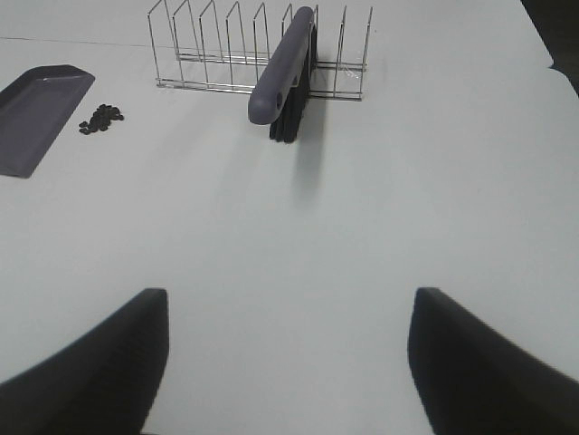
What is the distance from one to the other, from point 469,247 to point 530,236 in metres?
0.066

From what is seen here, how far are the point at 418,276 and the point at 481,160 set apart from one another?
0.643ft

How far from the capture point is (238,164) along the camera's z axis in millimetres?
542

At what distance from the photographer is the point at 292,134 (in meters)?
0.571

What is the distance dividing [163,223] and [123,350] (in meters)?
0.401

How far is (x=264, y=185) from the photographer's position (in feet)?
1.696

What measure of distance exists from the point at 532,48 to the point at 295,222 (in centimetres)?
53.0

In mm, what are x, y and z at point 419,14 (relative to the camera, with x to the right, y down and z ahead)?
(233, -338, 823)

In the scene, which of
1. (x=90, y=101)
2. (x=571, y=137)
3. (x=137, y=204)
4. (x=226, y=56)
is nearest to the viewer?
(x=137, y=204)

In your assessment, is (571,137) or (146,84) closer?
(571,137)

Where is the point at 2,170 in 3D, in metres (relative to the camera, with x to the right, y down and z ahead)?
(-0.336, -0.036, 0.534)

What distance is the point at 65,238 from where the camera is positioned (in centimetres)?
46.6

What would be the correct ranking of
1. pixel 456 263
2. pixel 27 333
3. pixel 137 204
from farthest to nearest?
pixel 137 204 > pixel 456 263 > pixel 27 333

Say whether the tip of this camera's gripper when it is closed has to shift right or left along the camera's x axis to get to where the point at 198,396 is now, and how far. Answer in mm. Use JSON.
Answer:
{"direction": "left", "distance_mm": 71}

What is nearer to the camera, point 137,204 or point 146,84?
point 137,204

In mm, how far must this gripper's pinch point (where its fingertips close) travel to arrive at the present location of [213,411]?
267

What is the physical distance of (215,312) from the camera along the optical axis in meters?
0.405

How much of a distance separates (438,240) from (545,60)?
430 millimetres

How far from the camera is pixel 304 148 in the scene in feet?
1.845

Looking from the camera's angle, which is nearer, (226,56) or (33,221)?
(33,221)

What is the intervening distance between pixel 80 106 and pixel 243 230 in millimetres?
329

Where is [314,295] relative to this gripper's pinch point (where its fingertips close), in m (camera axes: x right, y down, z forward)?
(0.022, 0.055, 0.294)

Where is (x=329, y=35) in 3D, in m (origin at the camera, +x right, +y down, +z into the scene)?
(0.068, -0.281, 0.771)

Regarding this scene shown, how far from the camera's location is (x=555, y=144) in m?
0.560

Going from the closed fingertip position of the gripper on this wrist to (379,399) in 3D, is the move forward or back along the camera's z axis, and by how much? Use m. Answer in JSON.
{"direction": "forward", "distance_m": 0.231}

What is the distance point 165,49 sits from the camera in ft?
2.423

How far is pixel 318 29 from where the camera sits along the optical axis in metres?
0.788
